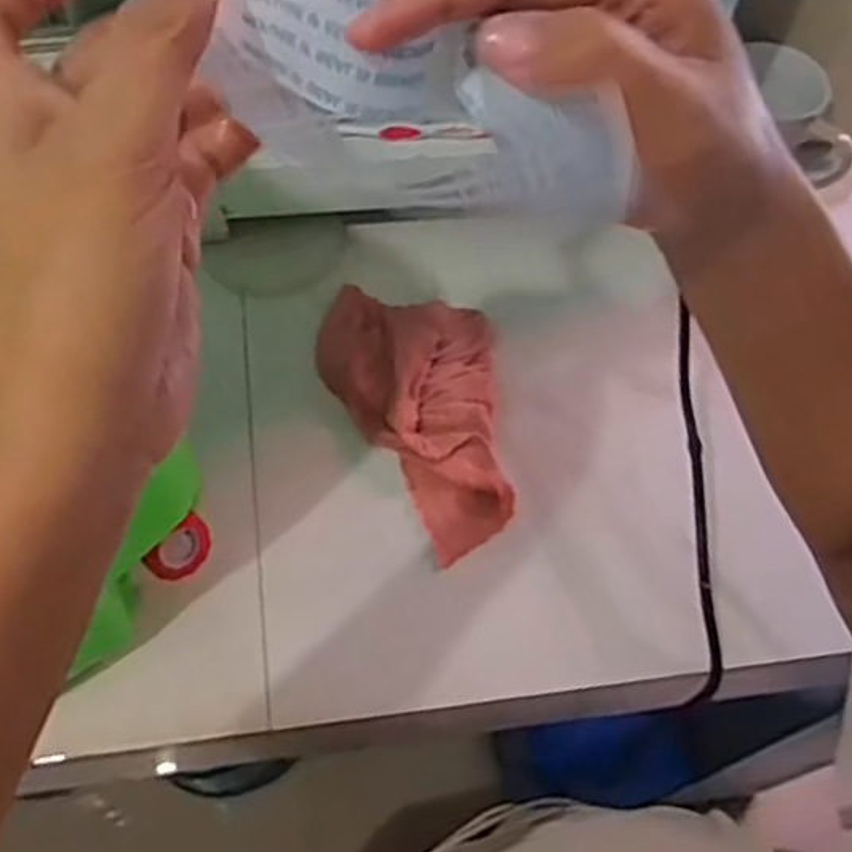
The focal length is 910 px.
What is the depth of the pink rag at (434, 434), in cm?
60.5
